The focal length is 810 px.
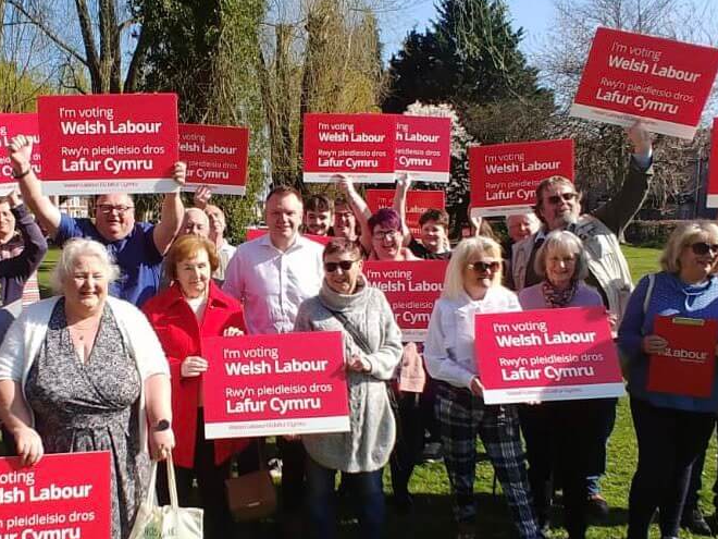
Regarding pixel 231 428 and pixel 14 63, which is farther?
pixel 14 63

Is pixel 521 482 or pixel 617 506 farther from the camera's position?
pixel 617 506

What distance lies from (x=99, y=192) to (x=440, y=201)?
8.19 metres

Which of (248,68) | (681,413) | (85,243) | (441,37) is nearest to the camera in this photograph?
(85,243)

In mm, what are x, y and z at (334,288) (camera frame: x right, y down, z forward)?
(-165, 116, 4871)

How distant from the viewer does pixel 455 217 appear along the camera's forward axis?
32.9m

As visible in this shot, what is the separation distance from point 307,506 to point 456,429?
42.0 inches

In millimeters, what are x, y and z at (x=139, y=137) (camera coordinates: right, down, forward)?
(-1562, -925, 5656)

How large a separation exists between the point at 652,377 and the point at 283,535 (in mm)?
2579

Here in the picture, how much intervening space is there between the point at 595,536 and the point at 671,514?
65 cm

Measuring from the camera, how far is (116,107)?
560cm

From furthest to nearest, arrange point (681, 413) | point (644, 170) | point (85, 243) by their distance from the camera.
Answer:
point (644, 170)
point (681, 413)
point (85, 243)

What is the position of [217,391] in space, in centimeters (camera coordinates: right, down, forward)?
(-80, 68, 443)

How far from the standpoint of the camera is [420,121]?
7.26 m

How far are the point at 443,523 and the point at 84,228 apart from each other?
3.34 metres

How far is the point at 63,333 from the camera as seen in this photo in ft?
12.8

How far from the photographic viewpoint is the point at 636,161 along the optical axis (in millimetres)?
5997

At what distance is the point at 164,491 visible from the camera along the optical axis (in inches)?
183

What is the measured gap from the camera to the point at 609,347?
16.4 feet

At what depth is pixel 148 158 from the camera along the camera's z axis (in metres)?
5.69

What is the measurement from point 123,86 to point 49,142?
480 inches

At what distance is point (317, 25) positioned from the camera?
69.0 feet

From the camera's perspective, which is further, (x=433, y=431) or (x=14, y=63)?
(x=14, y=63)
